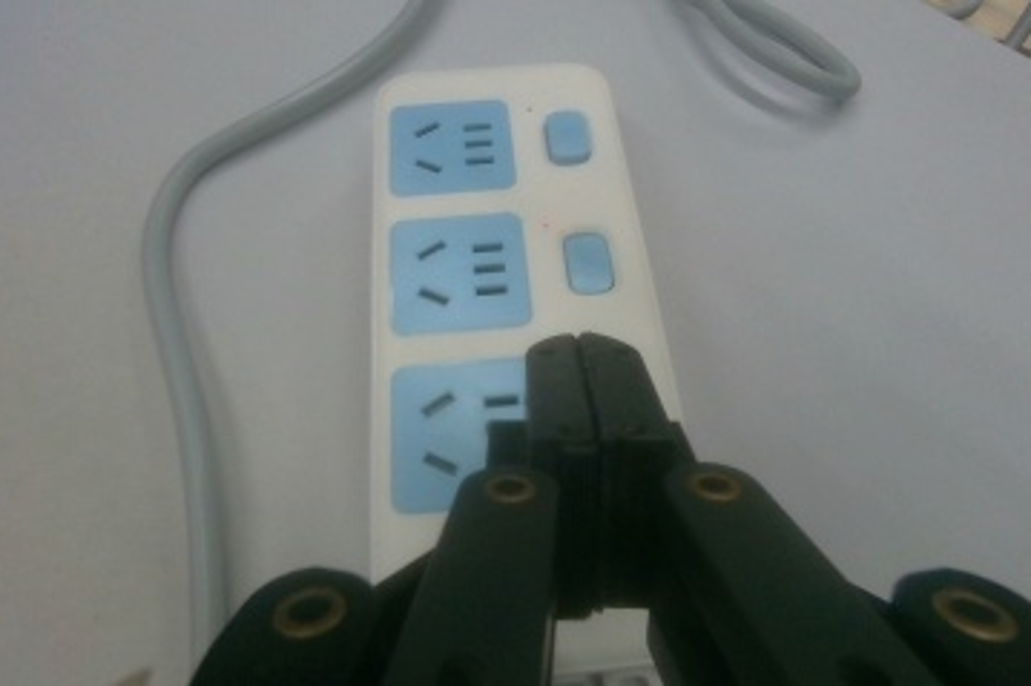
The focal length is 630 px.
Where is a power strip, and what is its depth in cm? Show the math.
Location: (512, 265)
Opposite edges: (374, 322), (659, 322)
Size in pixels = 659 - 374 = 285 px
Physical size ~ 6.9 cm
Distance from the camera = focal length * physical size / size in pixels = 630 * 6.9 / 285 = 15.3 cm
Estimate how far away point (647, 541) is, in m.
0.079
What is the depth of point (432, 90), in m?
0.184
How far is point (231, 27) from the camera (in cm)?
23.7
